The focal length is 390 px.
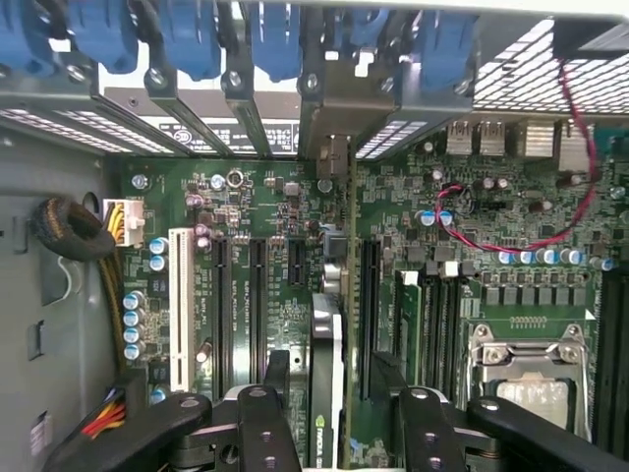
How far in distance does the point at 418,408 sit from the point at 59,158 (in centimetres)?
17.1

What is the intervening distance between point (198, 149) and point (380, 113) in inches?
4.38

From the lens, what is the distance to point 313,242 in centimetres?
21.5

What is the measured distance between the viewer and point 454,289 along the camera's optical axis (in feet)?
0.699

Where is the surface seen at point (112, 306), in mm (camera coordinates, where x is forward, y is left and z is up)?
(207, 108, -35)

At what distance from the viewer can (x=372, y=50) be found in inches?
4.01

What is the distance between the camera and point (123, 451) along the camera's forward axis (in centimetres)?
7.7

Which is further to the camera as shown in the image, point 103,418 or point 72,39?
point 103,418

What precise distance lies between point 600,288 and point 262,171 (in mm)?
209

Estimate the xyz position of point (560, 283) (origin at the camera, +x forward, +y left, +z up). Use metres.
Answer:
(0.224, -0.144, -0.025)

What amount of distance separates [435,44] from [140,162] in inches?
6.65

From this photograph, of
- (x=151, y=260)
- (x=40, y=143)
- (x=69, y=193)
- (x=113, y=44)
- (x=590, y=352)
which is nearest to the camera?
(x=113, y=44)

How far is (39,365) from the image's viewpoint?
15.5 centimetres

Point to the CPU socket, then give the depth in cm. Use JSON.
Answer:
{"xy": [526, 369], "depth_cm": 22.1}

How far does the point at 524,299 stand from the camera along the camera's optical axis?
21.7cm

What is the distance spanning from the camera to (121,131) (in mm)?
145

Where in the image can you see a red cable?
[592, 162]

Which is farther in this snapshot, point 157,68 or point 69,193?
point 69,193

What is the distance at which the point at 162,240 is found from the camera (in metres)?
0.207

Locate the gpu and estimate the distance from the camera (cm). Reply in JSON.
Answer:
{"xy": [327, 339], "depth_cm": 14.6}
